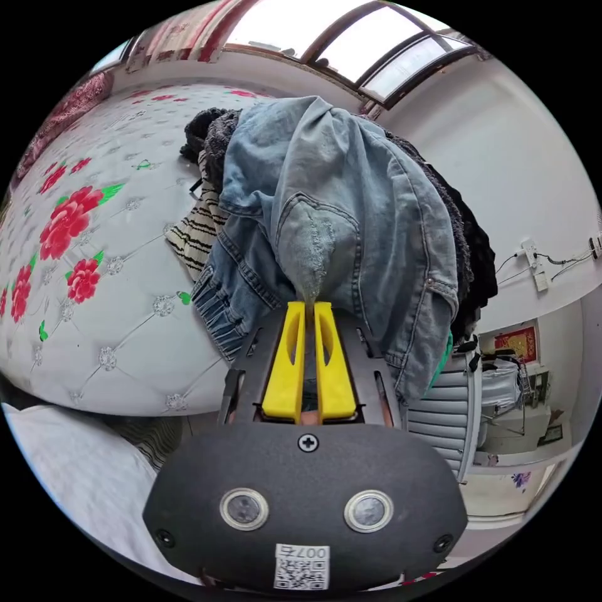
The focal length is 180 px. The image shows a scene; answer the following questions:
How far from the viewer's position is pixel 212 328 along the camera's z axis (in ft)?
0.812
